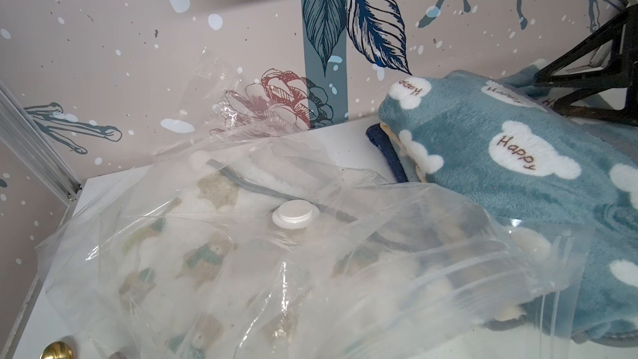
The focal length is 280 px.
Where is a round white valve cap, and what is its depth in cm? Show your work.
Pixel: (295, 214)
Edges: (272, 214), (318, 214)
Span in pixels = 318 − 272 = 46 px
Actual span ≈ 6.3 cm
Distance = focal length × actual span / span in pixels = 280 × 6.3 / 46 = 38.3 cm
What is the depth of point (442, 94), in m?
0.360
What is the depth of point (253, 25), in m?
0.485
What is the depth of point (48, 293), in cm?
41.9
